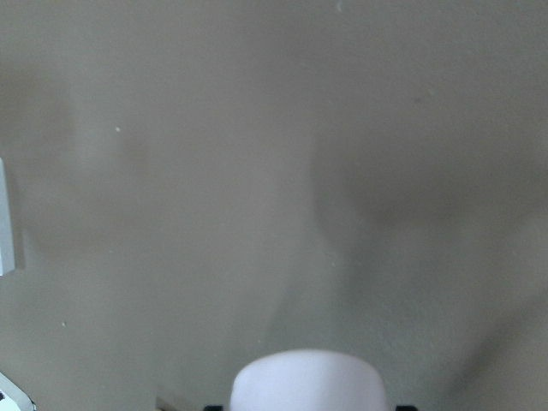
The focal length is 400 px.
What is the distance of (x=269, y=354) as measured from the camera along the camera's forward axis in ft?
0.89

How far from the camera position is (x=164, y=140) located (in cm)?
24.2

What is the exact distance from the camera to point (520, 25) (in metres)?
0.14

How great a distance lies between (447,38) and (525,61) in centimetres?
2.9

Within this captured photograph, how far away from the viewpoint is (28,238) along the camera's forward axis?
36.5 cm

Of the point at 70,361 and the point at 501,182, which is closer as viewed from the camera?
the point at 501,182

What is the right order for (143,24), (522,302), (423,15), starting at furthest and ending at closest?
1. (143,24)
2. (522,302)
3. (423,15)

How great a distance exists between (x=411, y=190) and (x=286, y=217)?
7.0 centimetres

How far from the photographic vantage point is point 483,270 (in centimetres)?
18.3

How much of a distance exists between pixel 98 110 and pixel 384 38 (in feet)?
0.61

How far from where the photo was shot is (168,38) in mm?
213

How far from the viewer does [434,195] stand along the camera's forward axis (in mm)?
180

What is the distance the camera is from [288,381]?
156 millimetres

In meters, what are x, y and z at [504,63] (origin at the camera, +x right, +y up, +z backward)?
(0.087, 0.053, -0.149)

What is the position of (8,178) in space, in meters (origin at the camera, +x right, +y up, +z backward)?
(-0.230, 0.022, -0.341)

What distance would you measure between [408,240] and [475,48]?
0.293ft

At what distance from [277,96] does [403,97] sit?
0.199 ft

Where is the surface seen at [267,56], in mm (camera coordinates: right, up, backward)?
(-4, 72, -191)

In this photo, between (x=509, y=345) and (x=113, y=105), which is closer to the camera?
(x=509, y=345)

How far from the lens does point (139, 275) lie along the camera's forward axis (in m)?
0.31

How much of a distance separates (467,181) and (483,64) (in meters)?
0.05

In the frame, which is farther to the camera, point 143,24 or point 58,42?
point 58,42

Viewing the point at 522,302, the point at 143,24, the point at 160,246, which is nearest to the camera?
the point at 522,302
